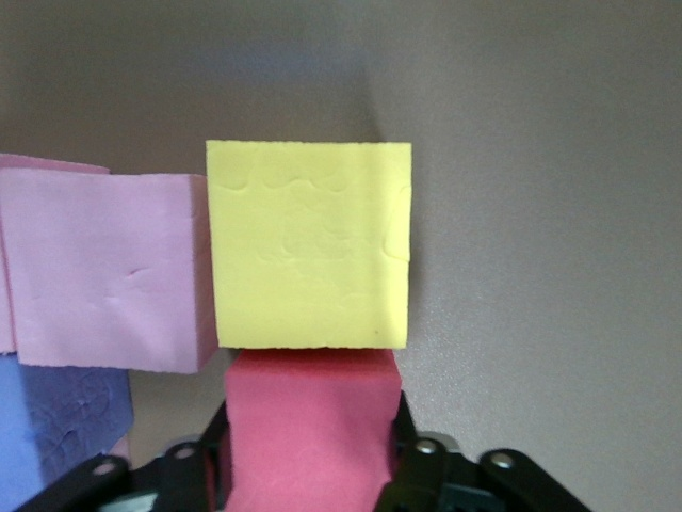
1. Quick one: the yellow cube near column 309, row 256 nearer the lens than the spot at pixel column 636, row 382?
yes
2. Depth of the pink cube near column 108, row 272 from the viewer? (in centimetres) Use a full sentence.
The pink cube near column 108, row 272 lies at roughly 12.6 cm from the camera.
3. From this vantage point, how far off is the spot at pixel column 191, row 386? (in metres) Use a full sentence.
In this image, the depth of the spot at pixel column 191, row 386 is roughly 0.195 m.
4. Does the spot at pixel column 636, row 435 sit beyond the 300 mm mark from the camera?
no
